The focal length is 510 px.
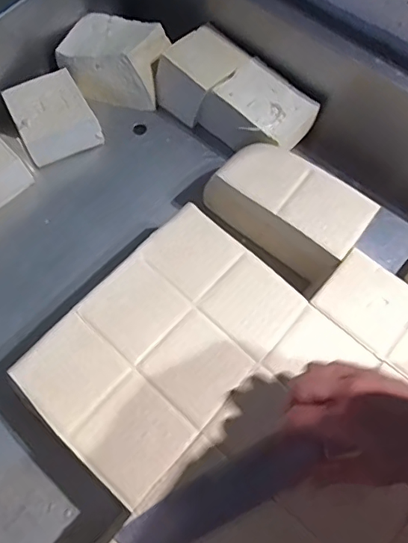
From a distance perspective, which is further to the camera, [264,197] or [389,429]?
[264,197]

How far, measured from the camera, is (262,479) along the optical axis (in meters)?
0.452

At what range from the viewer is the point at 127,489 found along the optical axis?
44.1 cm

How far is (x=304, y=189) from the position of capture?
1.822 ft

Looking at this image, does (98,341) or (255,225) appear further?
(255,225)

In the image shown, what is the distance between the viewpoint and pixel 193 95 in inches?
25.39

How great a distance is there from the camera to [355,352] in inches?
19.72

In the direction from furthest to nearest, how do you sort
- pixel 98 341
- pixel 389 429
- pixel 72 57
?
1. pixel 72 57
2. pixel 98 341
3. pixel 389 429

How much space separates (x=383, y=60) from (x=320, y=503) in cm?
45.1

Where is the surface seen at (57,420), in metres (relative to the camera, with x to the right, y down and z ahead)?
(-0.130, 0.132, 0.459)

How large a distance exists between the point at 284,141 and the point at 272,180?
0.071 meters

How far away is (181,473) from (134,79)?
477 millimetres

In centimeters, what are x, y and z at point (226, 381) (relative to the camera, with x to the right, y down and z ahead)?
(2.1, 10.1, 48.3)

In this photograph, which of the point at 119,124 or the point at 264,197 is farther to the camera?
the point at 119,124

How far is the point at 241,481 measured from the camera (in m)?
0.451

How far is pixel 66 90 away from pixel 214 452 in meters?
0.464

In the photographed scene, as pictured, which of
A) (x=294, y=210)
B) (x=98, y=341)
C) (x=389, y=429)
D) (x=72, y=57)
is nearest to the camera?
(x=389, y=429)

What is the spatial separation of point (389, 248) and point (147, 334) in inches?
12.87

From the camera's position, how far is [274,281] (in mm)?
522

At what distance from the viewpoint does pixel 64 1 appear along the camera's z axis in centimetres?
64.4

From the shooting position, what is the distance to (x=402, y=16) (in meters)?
0.528

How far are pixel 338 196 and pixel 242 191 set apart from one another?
10.5cm

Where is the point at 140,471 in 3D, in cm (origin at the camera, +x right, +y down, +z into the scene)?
(-5.4, 17.1, 44.7)
